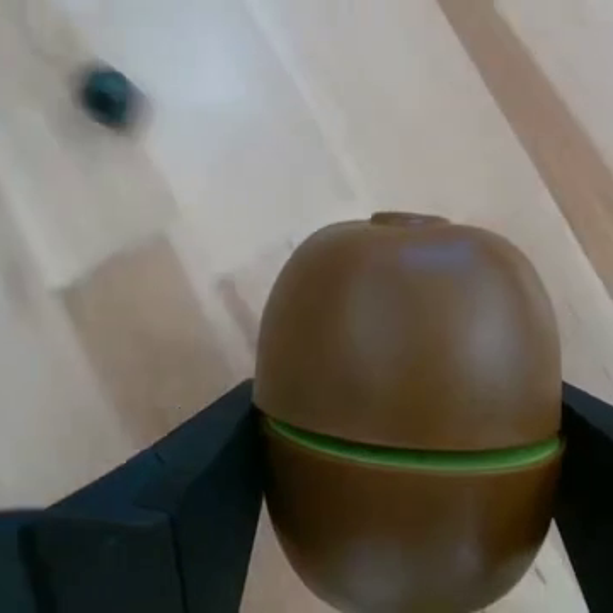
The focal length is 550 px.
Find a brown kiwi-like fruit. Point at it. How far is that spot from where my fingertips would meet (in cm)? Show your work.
Where the fingertips would meet: at (407, 403), depth ≈ 10.9 cm
Brown kiwi-like fruit: at (406, 383), depth ≈ 7.8 cm
Ahead = object depth - fingertip depth = 7.8 - 10.9 = -3.1 cm
Right of the fingertips ≈ -0.3 cm
Down from the fingertips ≈ -0.8 cm
Distance = √(ahead² + right² + down²) = √((-3.1)² + (-0.3)² + (-0.8)²) = 3.2 cm
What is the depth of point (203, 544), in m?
0.068
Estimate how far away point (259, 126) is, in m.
0.153
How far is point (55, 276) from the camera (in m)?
0.160
